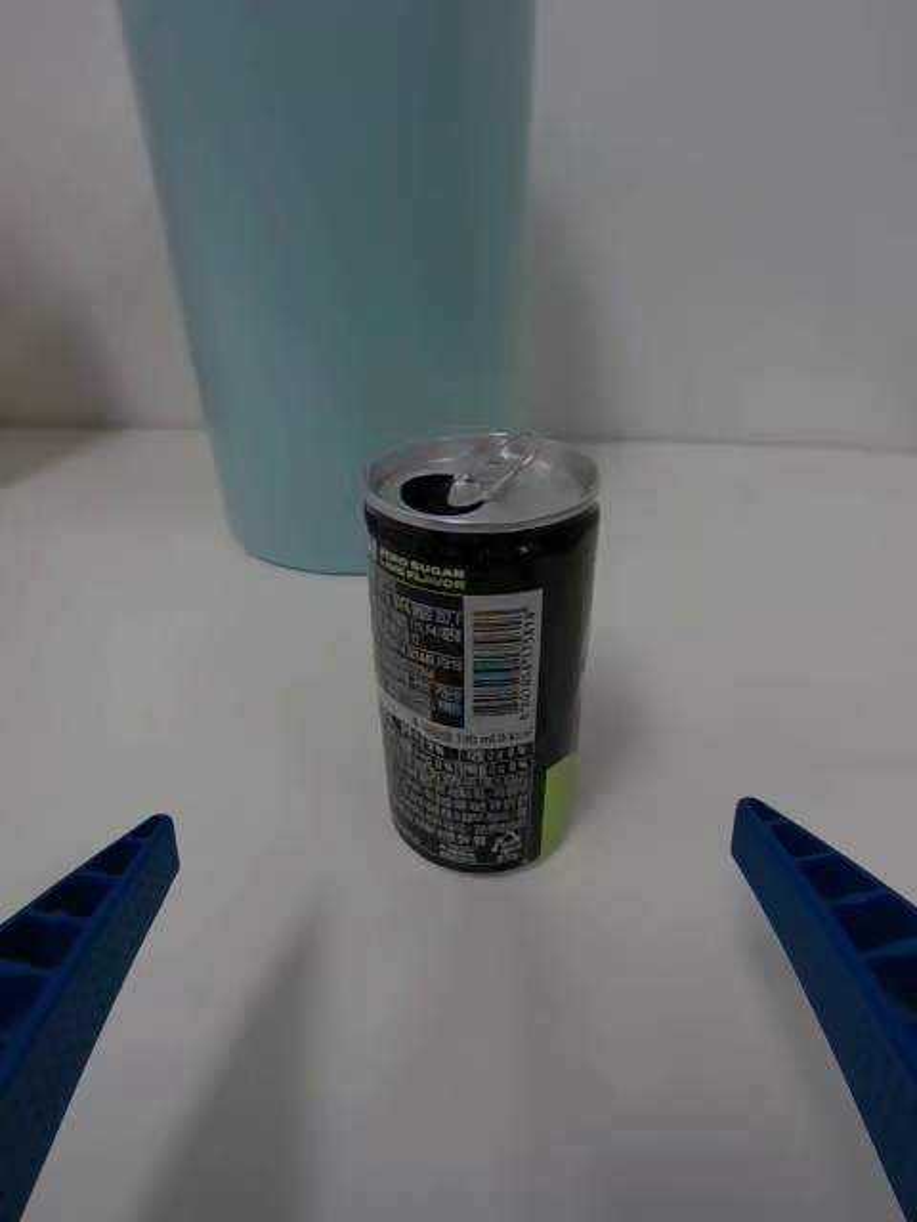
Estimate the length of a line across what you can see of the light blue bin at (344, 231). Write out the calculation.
True span ≈ 13.4 cm
Edges: (180, 286), (514, 286)
Apparent span = 514 − 180 = 334 px
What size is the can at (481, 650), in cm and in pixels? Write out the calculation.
True span ≈ 11.1 cm
Edges: (481, 438), (481, 871)
Apparent span = 871 − 438 = 433 px
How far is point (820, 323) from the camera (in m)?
0.43
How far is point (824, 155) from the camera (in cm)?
38.5
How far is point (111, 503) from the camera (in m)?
0.41
